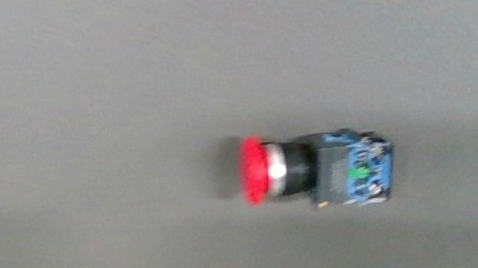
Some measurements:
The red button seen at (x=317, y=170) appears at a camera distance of 0.291 metres.
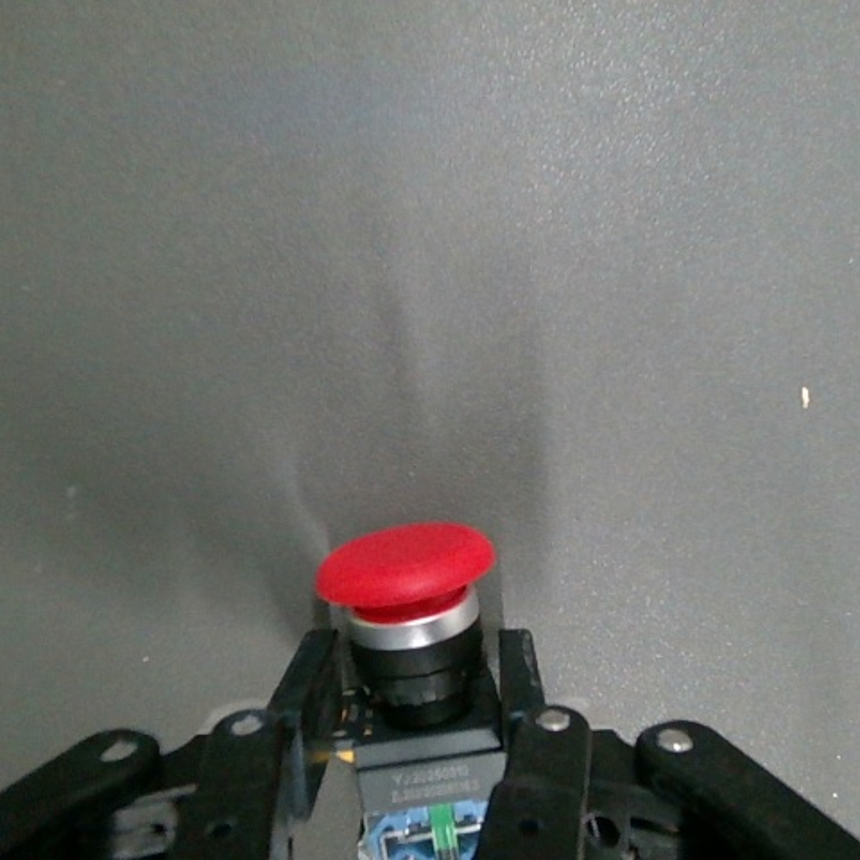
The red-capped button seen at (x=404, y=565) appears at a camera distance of 0.144 metres.
